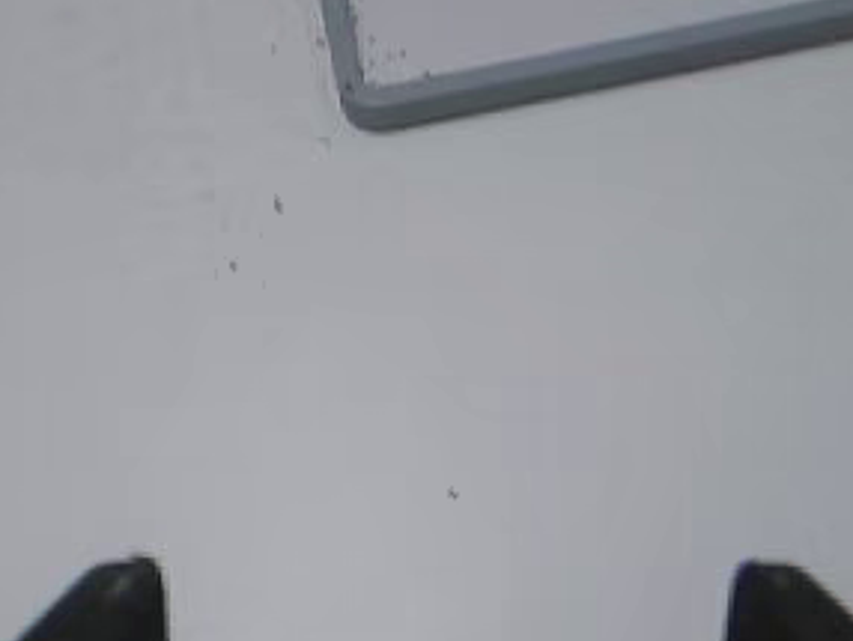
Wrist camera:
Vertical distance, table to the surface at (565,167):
0 centimeters.
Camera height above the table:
34 centimeters.
